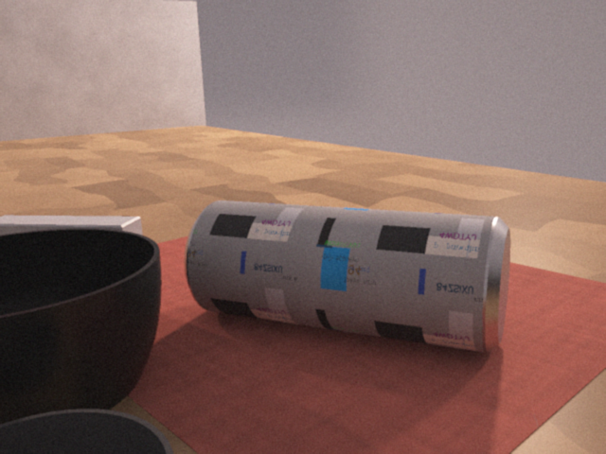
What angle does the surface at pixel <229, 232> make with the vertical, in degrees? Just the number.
43
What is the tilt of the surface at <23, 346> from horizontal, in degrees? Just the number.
86
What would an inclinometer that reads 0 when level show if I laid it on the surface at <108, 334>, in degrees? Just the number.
83
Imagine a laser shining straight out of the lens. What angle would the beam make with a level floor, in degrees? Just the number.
15
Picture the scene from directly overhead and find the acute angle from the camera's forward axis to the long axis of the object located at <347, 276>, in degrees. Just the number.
66
